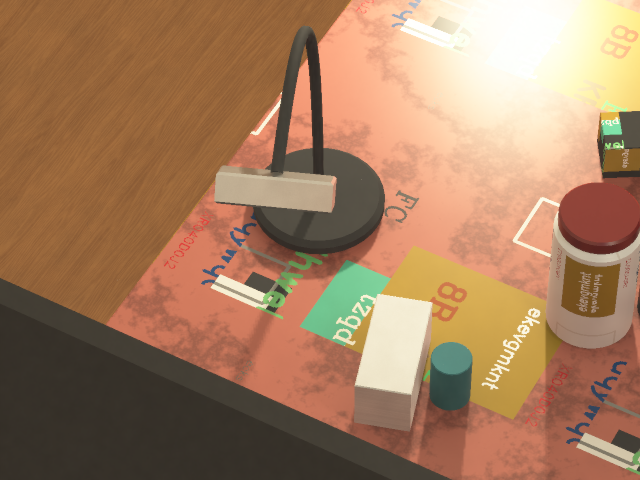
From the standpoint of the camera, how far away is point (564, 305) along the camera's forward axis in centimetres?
246.2

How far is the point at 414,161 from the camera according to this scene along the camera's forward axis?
103.80 inches

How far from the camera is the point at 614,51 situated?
2.723 m

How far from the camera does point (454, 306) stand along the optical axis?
252.9cm

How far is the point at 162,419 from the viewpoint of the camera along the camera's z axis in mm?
2083

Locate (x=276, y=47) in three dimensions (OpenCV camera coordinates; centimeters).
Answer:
(-6.0, -26.6, 398.5)

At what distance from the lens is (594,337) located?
8.136 ft

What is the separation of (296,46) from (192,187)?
1.571m

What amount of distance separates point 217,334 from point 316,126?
200 millimetres

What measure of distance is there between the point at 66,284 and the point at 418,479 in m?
1.784

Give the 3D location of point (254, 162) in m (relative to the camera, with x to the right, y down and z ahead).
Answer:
(-0.060, -0.071, 2.636)

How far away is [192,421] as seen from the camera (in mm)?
2064

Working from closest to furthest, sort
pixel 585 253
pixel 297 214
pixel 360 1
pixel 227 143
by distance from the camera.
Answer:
1. pixel 585 253
2. pixel 297 214
3. pixel 360 1
4. pixel 227 143

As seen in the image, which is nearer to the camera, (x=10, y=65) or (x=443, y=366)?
(x=443, y=366)

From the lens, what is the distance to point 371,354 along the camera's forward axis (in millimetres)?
2429

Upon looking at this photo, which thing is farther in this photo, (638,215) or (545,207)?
(545,207)

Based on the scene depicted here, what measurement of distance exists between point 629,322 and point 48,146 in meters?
1.526
